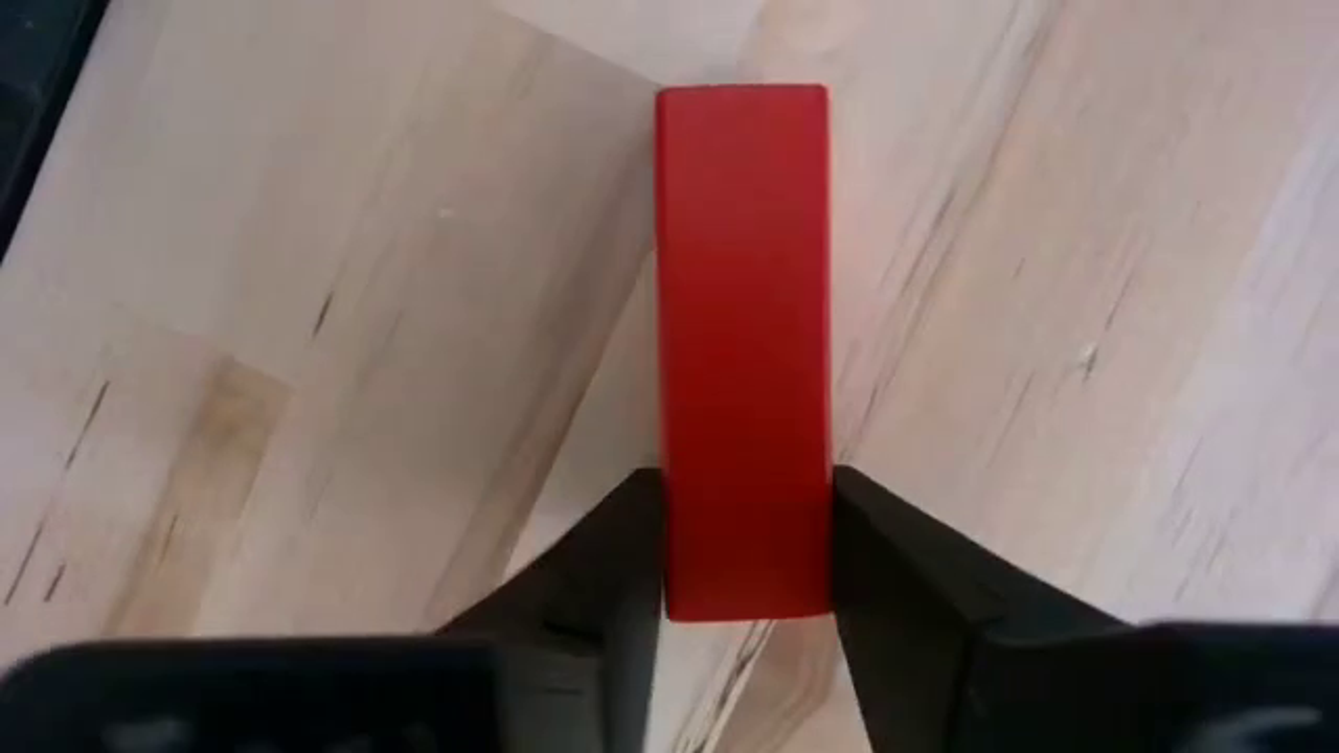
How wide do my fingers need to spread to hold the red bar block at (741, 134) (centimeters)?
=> roughly 2.3 cm
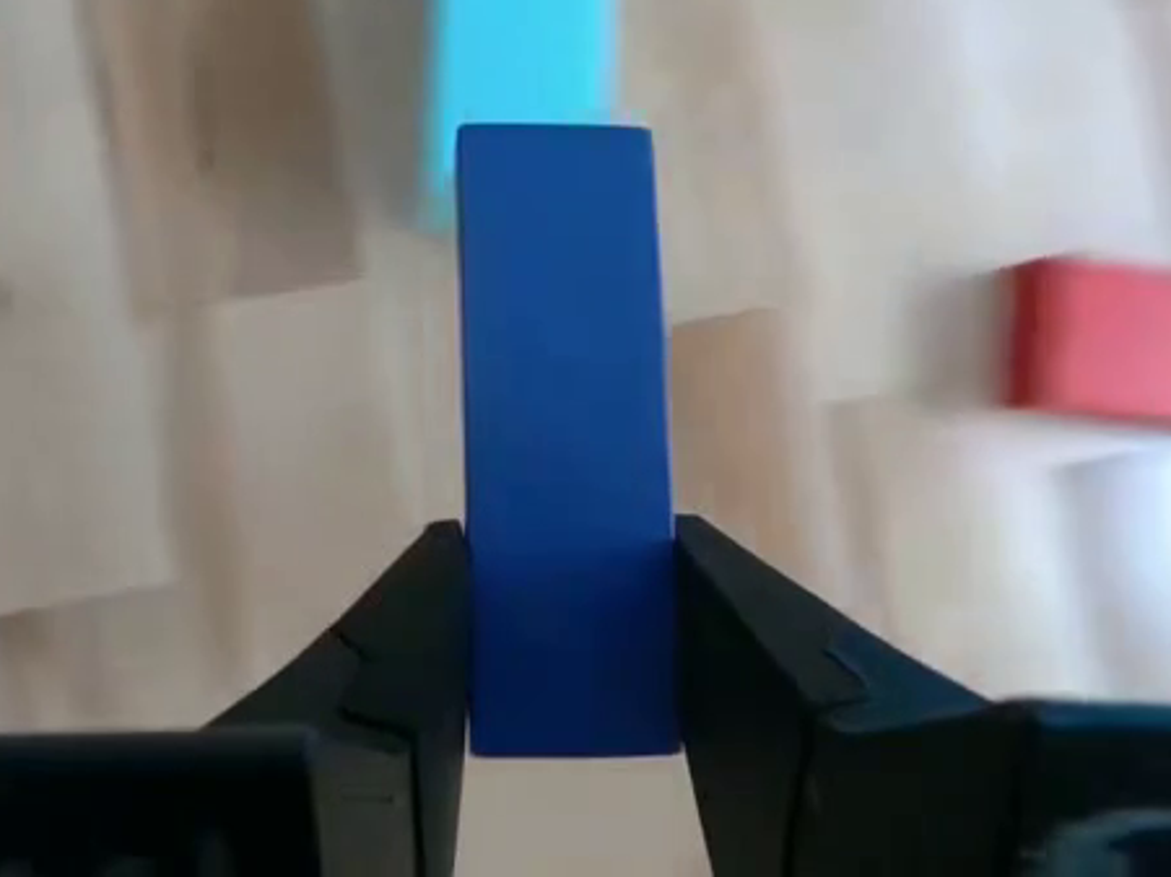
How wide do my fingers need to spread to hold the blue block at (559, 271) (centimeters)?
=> roughly 2.2 cm
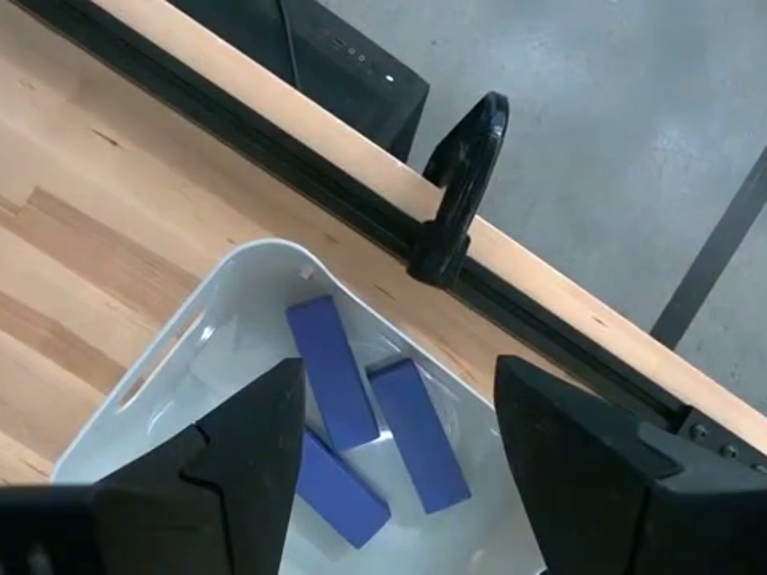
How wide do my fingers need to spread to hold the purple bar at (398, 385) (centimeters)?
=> roughly 2.5 cm
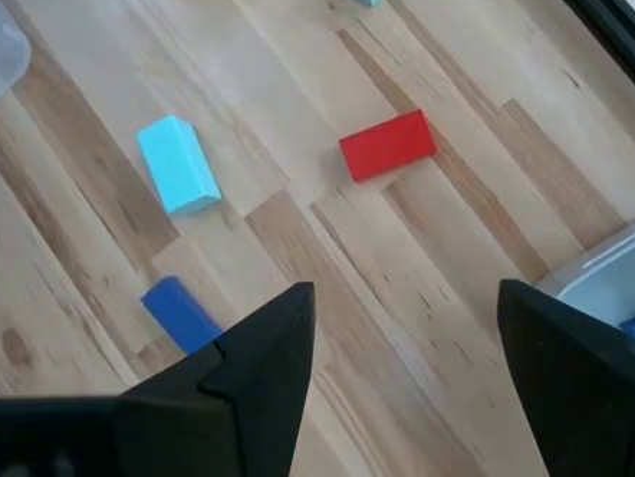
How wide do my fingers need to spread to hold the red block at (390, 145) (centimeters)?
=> roughly 3.1 cm
